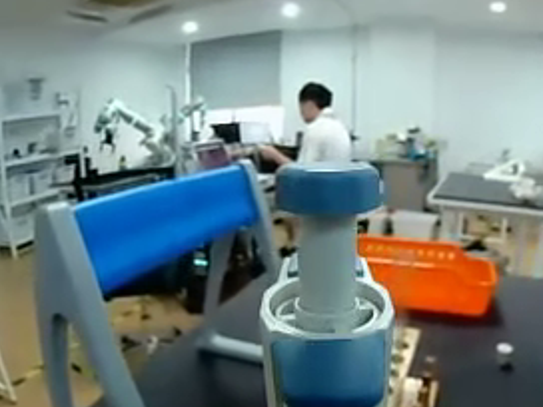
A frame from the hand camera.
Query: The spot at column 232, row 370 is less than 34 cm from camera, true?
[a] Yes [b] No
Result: [b]
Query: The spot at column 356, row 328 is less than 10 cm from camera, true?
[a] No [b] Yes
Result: [b]
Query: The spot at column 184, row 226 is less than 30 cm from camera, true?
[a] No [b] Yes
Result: [a]
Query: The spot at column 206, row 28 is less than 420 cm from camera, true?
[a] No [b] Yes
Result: [a]
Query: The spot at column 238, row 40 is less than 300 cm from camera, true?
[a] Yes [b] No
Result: [b]
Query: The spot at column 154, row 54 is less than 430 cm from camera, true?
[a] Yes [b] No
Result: [b]
